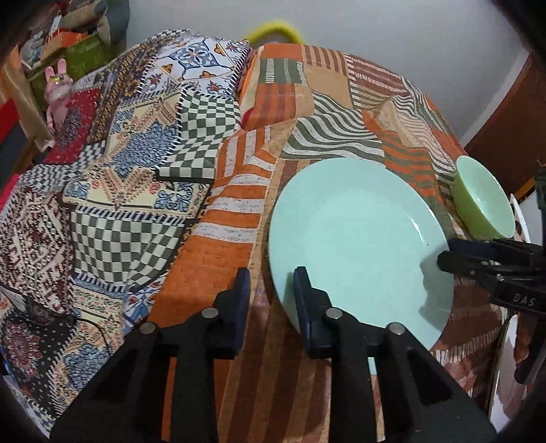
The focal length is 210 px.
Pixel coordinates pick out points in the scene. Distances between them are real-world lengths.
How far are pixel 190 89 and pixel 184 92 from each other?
17 millimetres

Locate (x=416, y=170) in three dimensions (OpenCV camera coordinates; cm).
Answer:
(18.7, -6.6, 22.5)

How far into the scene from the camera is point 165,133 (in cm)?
28.7

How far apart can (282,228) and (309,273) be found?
1.38 inches

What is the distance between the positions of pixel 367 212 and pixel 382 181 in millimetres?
41

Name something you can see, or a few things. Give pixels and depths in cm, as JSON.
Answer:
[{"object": "patterned blanket", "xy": [102, 205], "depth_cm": 21.9}, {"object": "mint green plate", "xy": [358, 238], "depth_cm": 15.8}]

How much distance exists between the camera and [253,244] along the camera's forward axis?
146mm

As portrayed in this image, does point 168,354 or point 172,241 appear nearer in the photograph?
point 168,354

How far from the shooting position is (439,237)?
0.542 feet

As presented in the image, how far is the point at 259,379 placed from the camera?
0.103 m

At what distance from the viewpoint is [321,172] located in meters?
0.166

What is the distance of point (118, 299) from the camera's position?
221 millimetres

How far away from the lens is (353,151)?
216mm

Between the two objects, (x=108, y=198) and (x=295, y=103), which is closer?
(x=108, y=198)

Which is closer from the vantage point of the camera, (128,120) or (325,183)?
(325,183)

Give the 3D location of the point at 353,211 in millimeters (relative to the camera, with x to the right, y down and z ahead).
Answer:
(66, -8, 167)

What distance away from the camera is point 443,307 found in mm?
120

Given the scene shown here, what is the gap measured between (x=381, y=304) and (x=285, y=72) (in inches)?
17.34
